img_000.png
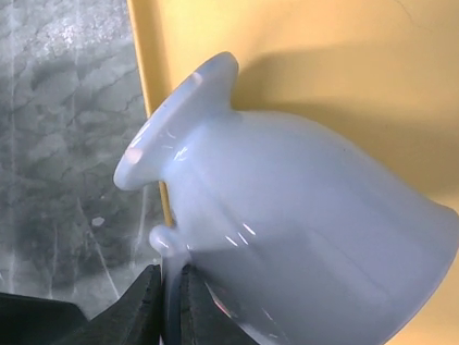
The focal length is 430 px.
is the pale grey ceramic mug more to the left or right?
right
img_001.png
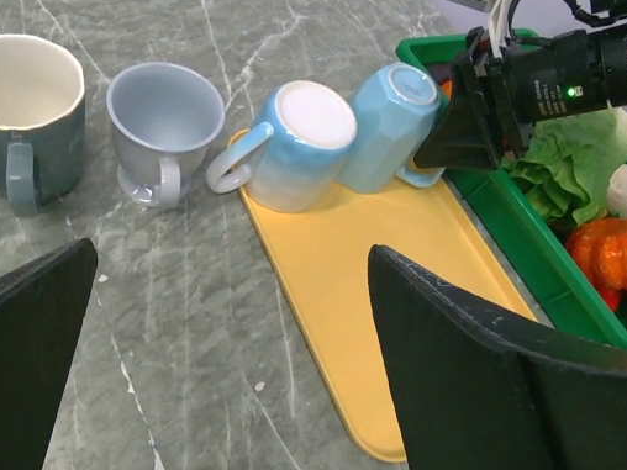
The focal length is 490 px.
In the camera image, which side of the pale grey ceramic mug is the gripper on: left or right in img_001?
right
